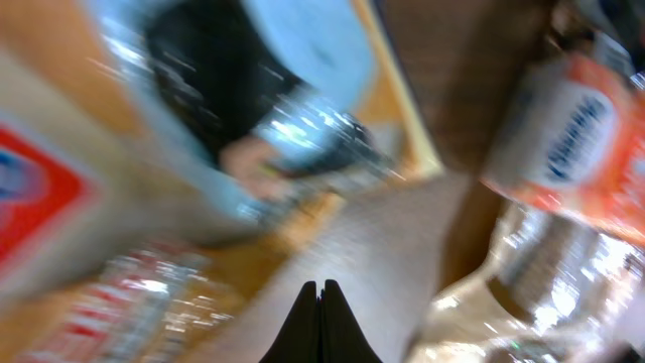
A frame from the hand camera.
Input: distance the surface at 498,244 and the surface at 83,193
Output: approximately 16.0cm
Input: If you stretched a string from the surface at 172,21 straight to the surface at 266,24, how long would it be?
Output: approximately 2.1cm
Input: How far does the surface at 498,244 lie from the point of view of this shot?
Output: approximately 15.2cm
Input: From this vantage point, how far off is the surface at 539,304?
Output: approximately 15.8cm
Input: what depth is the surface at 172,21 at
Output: approximately 7.3cm
